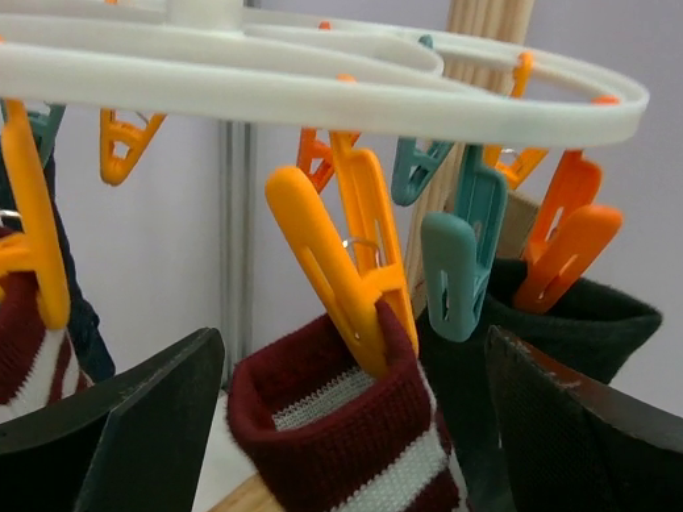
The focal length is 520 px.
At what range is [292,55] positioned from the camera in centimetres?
17.1

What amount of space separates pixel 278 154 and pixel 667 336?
0.42 meters

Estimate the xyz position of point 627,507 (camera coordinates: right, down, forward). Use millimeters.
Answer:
(39, 35, 69)

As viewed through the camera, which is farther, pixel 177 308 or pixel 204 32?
pixel 177 308

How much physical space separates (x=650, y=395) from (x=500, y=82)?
0.29 metres

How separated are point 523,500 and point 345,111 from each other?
0.320 feet

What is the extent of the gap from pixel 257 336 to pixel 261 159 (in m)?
0.24

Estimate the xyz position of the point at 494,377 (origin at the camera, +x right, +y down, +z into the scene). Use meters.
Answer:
(0.041, 0.033, 0.137)

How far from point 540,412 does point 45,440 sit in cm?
8.7

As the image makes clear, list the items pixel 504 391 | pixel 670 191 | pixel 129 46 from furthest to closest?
pixel 670 191 → pixel 129 46 → pixel 504 391

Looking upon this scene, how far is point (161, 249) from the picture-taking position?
22.82 inches

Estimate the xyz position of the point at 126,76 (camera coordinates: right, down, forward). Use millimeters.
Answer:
(-48, -40, 116)

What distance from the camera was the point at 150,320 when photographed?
0.60 meters

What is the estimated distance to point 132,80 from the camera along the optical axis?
0.12 metres

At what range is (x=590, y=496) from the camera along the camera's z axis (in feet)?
0.26

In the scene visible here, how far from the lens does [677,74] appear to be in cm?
34.5

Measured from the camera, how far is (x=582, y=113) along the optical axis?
14.1 centimetres

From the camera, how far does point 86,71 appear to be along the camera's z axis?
0.11 meters

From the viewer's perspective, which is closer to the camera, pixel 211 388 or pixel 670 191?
pixel 211 388

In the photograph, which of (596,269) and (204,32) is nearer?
(204,32)

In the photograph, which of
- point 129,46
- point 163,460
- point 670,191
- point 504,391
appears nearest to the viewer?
point 163,460

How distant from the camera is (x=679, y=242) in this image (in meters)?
0.37

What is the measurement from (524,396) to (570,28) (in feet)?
1.16
